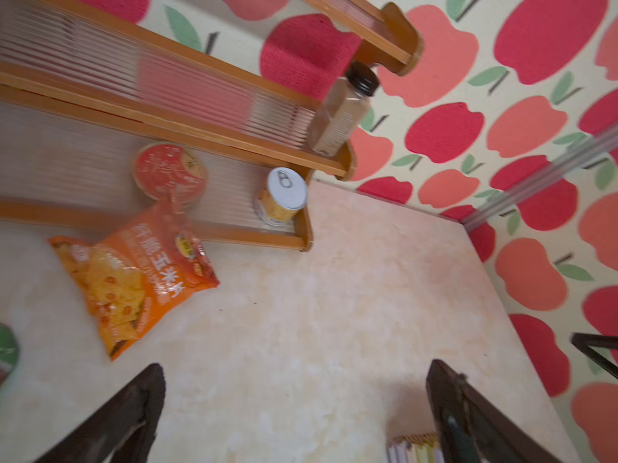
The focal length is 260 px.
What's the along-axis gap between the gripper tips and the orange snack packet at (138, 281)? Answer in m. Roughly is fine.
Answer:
0.16 m
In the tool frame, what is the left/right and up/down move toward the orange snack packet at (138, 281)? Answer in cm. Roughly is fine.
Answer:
16 cm left / 8 cm down
